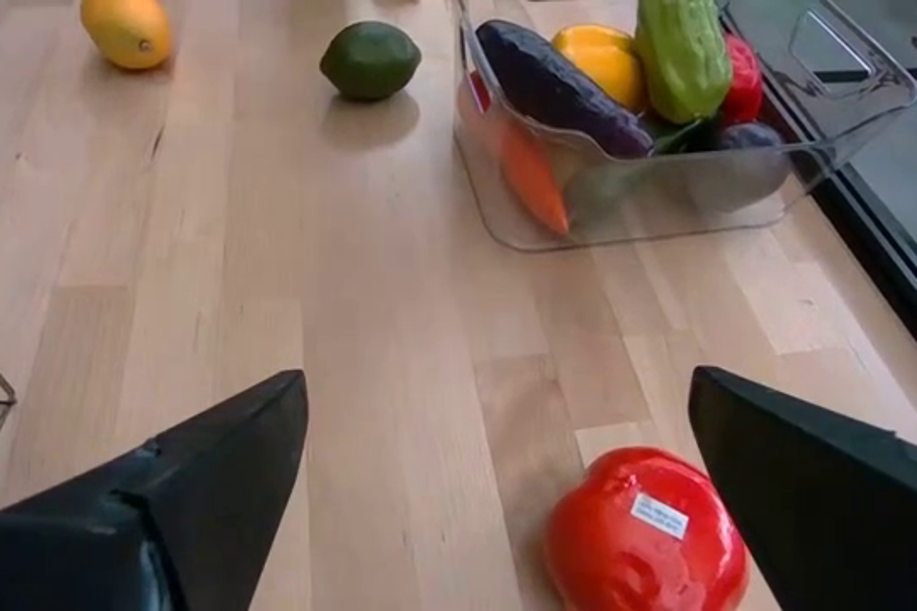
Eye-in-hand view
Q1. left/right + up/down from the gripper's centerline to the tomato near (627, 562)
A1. 0.061m right and 0.107m down to line up with the tomato near (627, 562).

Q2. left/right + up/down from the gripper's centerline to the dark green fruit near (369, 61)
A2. 0.061m left and 0.084m up to line up with the dark green fruit near (369, 61).

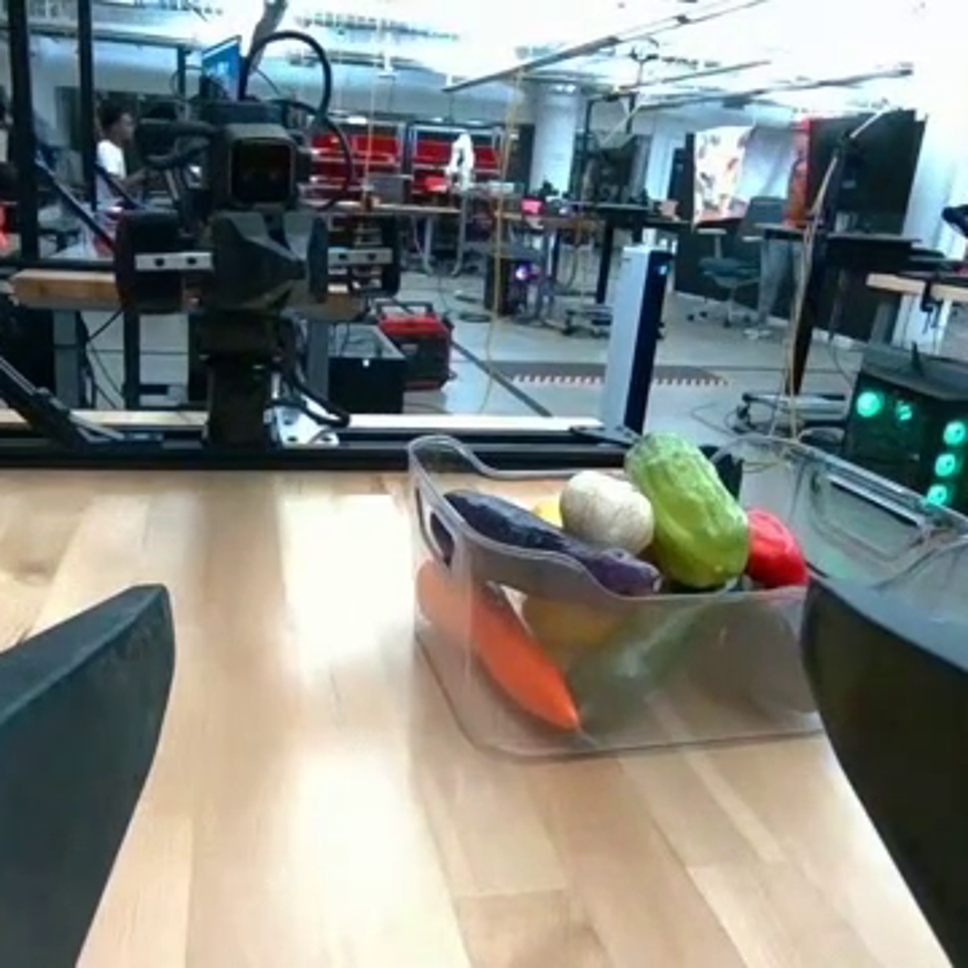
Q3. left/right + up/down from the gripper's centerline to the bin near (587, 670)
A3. 0.078m right and 0.159m down to line up with the bin.

